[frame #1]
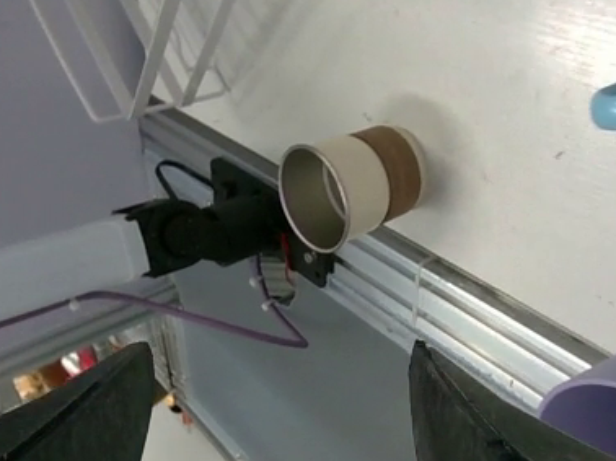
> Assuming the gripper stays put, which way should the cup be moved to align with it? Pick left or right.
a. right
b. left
b. left
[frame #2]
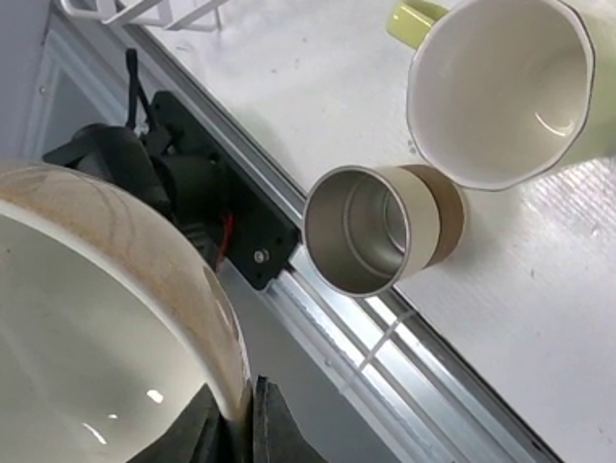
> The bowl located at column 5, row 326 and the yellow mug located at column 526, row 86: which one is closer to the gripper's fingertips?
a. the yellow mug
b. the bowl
b. the bowl
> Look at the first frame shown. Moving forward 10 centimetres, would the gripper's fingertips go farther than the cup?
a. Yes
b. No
b. No
